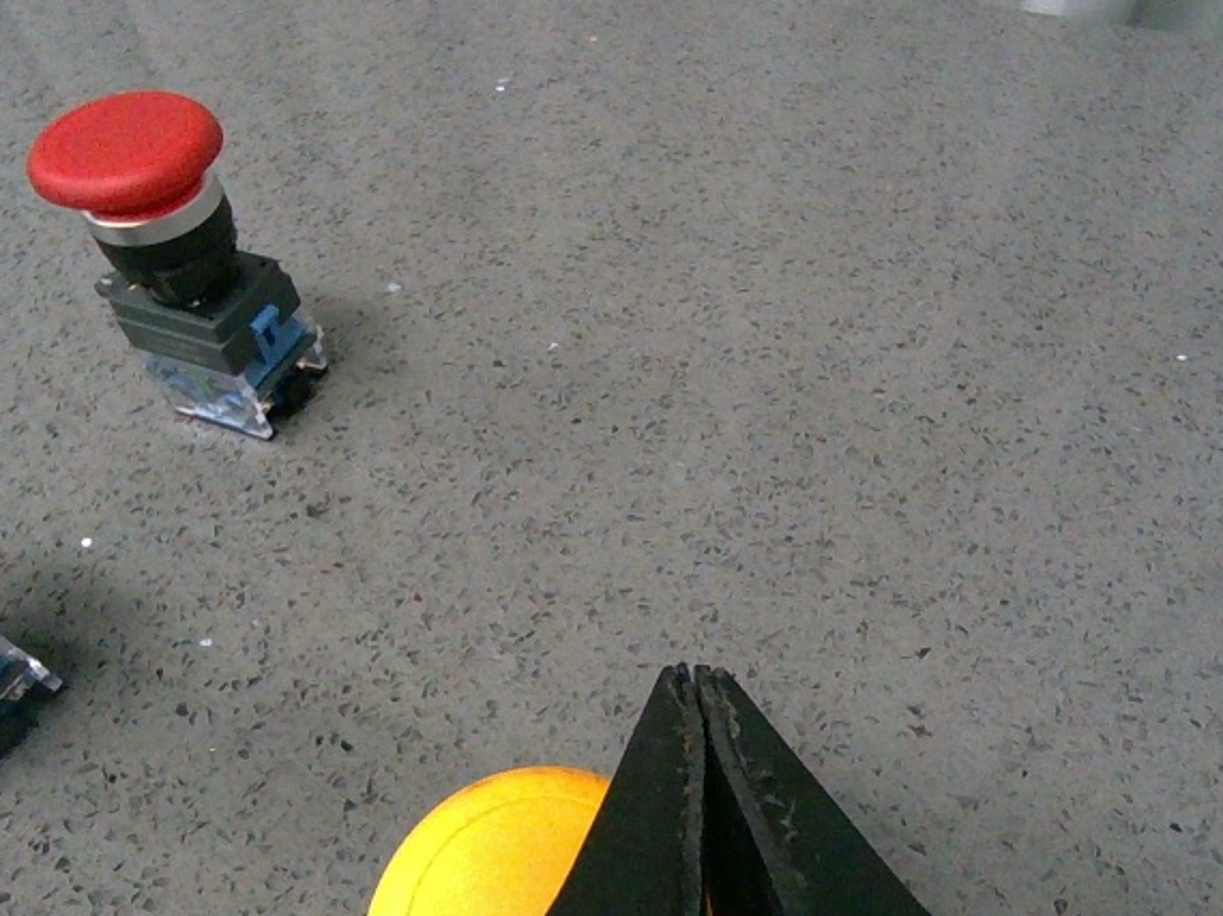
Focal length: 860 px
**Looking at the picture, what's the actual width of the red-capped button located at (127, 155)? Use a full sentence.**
A grasp on the red-capped button located at (127, 155) requires a jaw opening of about 3.6 centimetres.

